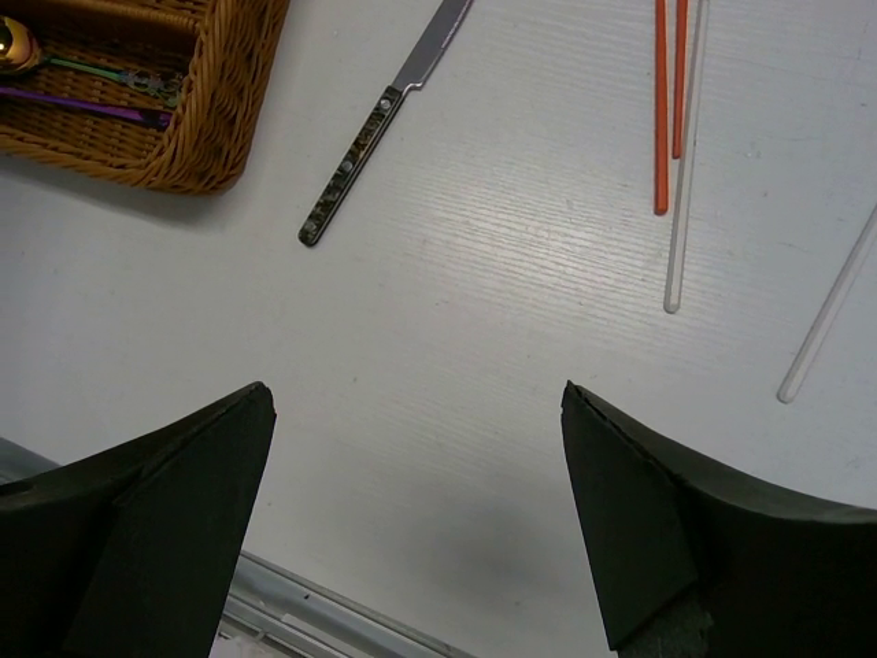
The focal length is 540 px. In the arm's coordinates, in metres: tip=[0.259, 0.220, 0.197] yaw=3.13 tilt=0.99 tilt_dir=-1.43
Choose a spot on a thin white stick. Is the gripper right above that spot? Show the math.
Thin white stick: pixel (851, 274)
Spot straight below the gripper: (494, 389)
Error right in the image ~ 0.194 m
Error up in the image ~ 0.063 m
Image right, in the arm's axes = (cos(yaw), sin(yaw)) = (cos(3.13), sin(3.13)) = (-1.000, 0.012)
Image up, in the arm's axes = (-sin(yaw), cos(yaw)) = (-0.012, -1.000)
Move = error right * image right + error up * image up = 0.194 * (-1.000, 0.012) + 0.063 * (-0.012, -1.000) = (-0.195, -0.061) m
New position = tip + move = (0.259, 0.220) + (-0.195, -0.061) = (0.064, 0.159) m
Distance to move = sqrt((-0.195)**2 + (-0.061)**2) = 0.204 m
Lined up (within 0.02 m)? 0.204 >= 0.02, so no
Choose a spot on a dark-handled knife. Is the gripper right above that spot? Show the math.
Dark-handled knife: pixel (311, 232)
Spot straight below the gripper: (494, 389)
Error right in the image ~ -0.118 m
Error up in the image ~ 0.101 m
Image right, in the arm's axes = (cos(yaw), sin(yaw)) = (cos(3.13), sin(3.13)) = (-1.000, 0.012)
Image up, in the arm's axes = (-sin(yaw), cos(yaw)) = (-0.012, -1.000)
Move = error right * image right + error up * image up = -0.118 * (-1.000, 0.012) + 0.101 * (-0.012, -1.000) = (0.117, -0.102) m
New position = tip + move = (0.259, 0.220) + (0.117, -0.102) = (0.376, 0.118) m
Distance to move = sqrt(0.117**2 + (-0.102)**2) = 0.155 m
Lined up (within 0.02 m)? 0.155 >= 0.02, so no
